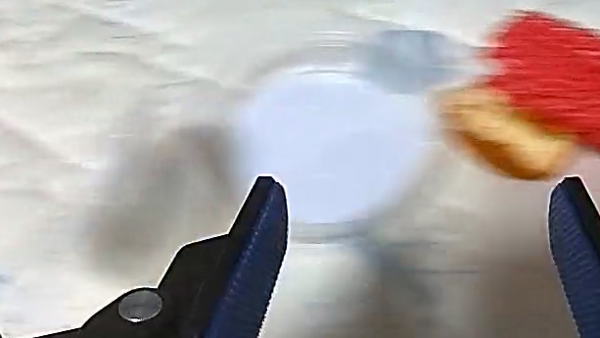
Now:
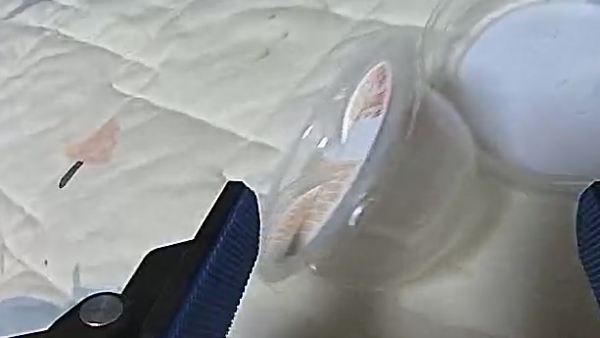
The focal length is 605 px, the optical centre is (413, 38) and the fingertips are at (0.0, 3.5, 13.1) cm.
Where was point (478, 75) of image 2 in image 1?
[244, 130]
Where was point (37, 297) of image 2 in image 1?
out of view
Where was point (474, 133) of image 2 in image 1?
[220, 180]
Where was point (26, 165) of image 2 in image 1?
out of view
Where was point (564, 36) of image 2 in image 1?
[323, 104]
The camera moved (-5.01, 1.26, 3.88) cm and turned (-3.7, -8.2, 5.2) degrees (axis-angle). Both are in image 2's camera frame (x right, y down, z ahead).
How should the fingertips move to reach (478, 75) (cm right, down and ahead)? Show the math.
Same point in image 1: (244, 130)
Lens distortion: small
Without the rotation = (244, 130) rotated by (3.7, 8.2, -5.2) degrees = (342, 99)
Disparity in x = 342 − 478 = -136 px
Pixels from centre = 342 − 413 = -71 px
Depth = (focal length × move right − pixels from centre × move ahead) ÷ disparity = (605 × (-5.01) − (-71) × 3.88) ÷ (-136) = (-3031.05 − (-275.48)) ÷ (-136) = -2755.57 ÷ (-136) = 20.3 cm
Right of the camera = (x − centre x) × depth ÷ focal length = (478 − 413) × 20.3 ÷ 605 = 2.2 cm
Down from the camera = (y − centre y) × depth ÷ focal length = (75 − 38) × 20.3 ÷ 605 = 1.2 cm
From the fingertips = (right, down, depth) − fingertips = (2.2, 1.2, 20.3) − (0.0, 3.5, 13.1) = (2.2, -2.3, 7.2) cm
Between the fingers? no
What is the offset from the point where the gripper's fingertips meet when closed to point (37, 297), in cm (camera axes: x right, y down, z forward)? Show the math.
Same point in image 1: out of view, so can't triangulate
Estimated depth ≈ 16.3 cm
Right of the camera ≈ -12.8 cm
Down from the camera ≈ 8.8 cm
From the fingertips = (right, down, depth) − fingertips = (-12.8, 8.8, 16.3) − (0.0, 3.5, 13.1) = (-12.8, 5.3, 3.2) cm
Between the fingers? no
